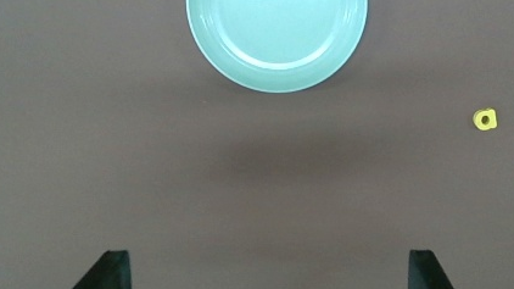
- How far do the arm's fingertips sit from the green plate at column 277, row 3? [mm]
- 396 millimetres
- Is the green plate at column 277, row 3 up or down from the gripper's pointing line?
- up
